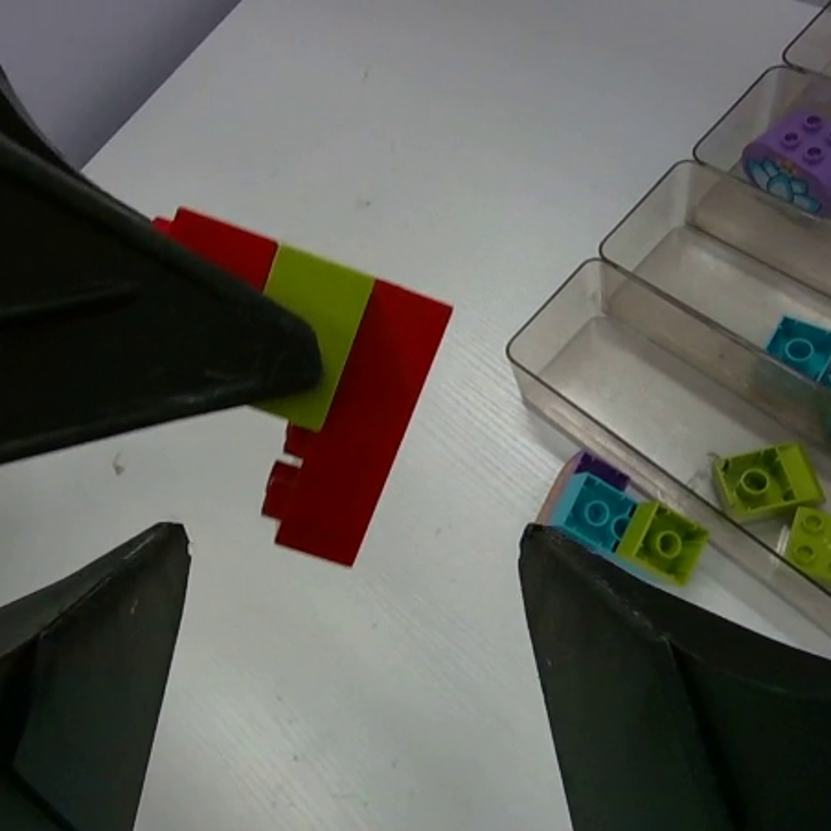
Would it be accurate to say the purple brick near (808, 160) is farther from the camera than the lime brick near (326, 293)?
Yes

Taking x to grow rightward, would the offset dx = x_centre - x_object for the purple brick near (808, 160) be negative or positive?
Negative

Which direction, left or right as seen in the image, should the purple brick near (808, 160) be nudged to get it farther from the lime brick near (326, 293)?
Right

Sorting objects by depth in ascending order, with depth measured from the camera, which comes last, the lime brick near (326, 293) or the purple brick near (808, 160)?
The purple brick

